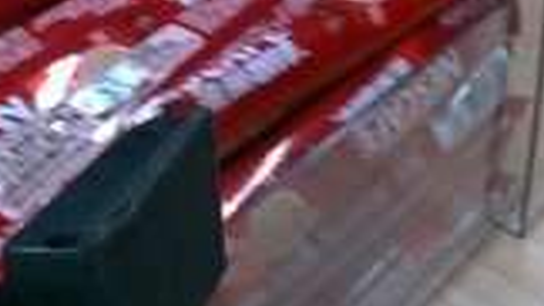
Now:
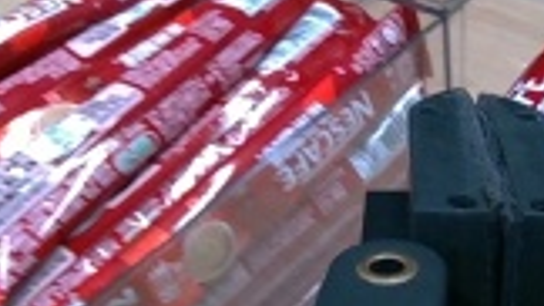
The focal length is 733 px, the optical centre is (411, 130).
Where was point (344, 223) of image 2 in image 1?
[418, 197]
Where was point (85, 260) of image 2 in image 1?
hidden
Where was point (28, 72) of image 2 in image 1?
[70, 6]
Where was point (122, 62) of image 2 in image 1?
[177, 0]
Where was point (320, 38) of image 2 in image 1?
out of view
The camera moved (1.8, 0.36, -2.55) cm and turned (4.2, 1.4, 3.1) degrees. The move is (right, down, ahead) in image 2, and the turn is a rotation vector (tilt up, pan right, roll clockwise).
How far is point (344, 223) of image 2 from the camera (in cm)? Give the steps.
Match in image 1: (418, 197)
Lens distortion: small
With the camera's turn undone = (418, 197) rotated by (-4.2, -1.4, -3.1) degrees = (405, 252)
Parallax in x = 405 − 344 = 61 px
Pixels from centre = 405 − 411 = -6 px
Depth = (focal length × move right − pixels from centre × move ahead) ÷ parallax = (733 × 1.8 − (-6) × (-2.55)) ÷ 61 = (1319.4 − 15.3) ÷ 61 = 1304.1 ÷ 61 = 21.4 cm
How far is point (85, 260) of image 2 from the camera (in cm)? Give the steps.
Match in image 1: hidden, so can't triangulate
Depth ≈ 16.1 cm
